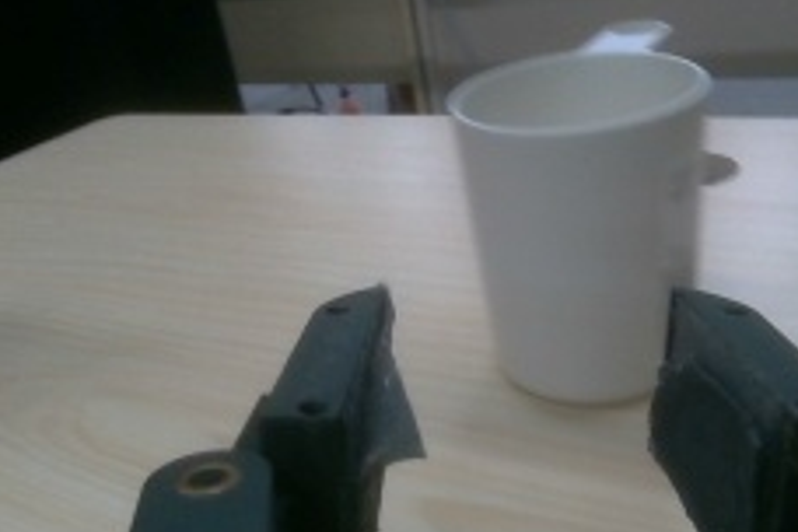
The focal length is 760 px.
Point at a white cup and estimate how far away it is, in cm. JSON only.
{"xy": [589, 285], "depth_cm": 22.3}
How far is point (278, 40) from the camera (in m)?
1.919
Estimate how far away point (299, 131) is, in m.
0.564
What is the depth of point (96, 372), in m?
0.316
